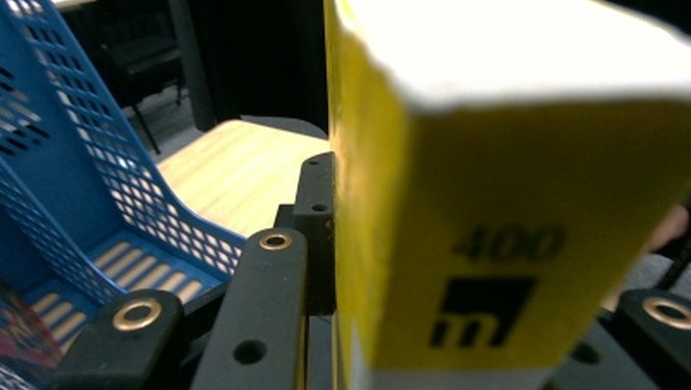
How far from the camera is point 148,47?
1789mm

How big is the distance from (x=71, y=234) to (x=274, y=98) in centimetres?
122.7

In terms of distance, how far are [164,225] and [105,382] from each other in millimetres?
364

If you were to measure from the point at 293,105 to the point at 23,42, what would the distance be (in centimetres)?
122.1

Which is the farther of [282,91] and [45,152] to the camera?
[282,91]

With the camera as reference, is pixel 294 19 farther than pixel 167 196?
Yes

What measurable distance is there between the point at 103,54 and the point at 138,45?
0.806ft

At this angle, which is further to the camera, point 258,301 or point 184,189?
point 184,189

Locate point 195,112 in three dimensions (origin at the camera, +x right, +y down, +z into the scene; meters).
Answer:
(-0.650, -0.357, 1.598)

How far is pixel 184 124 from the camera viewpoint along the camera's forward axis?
2.14m

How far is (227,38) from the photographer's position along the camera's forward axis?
141.7 cm

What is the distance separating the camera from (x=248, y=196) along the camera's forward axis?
489 millimetres

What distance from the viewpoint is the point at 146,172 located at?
1.092 feet

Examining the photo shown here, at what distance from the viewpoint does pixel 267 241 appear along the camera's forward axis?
7.9 centimetres

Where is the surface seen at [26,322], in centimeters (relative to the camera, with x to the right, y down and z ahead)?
(-24.1, 9.6, 27.6)

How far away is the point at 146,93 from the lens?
2.04m

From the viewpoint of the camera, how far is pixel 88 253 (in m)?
0.41

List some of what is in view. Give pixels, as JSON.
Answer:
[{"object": "yellow book", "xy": [492, 186]}]
